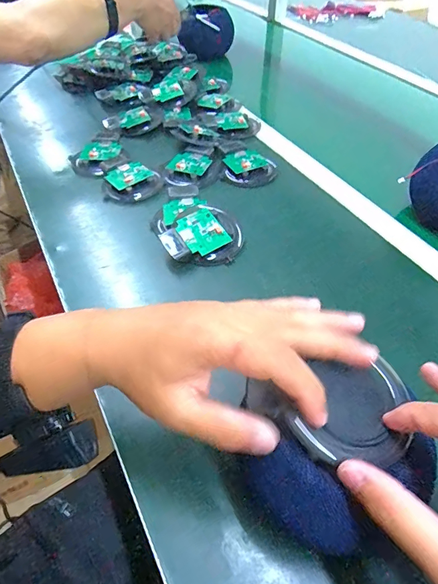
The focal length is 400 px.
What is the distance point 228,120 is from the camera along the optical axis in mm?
718

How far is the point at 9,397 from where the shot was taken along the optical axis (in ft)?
0.922

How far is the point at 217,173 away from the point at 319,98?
570mm

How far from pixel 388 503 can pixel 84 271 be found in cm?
40.0

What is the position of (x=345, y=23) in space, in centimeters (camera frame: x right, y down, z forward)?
(37.8, -80.0, 118.9)

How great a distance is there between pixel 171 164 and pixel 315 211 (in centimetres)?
24.0

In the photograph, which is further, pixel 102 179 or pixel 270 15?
pixel 270 15

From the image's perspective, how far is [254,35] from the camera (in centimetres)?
122.0

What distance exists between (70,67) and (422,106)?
0.736m

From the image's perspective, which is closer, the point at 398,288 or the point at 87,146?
the point at 398,288

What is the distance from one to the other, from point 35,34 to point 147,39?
29.8 cm

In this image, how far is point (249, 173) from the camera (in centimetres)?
61.5

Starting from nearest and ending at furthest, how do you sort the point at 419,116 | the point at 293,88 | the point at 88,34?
the point at 88,34
the point at 419,116
the point at 293,88

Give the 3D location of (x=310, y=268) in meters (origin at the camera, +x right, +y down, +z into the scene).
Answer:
(0.115, -0.030, 0.502)

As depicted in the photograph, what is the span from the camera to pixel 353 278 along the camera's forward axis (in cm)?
48.8

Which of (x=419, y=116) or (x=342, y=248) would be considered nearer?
(x=342, y=248)

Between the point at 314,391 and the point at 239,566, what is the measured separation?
0.521 ft

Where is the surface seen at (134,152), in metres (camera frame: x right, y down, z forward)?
(-0.141, -0.235, 0.671)

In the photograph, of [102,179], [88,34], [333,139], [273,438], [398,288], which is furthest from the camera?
[333,139]

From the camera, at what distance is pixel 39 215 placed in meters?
0.570

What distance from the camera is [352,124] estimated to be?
0.962 meters

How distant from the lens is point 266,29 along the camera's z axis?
1193 millimetres

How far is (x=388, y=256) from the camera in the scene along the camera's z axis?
502mm
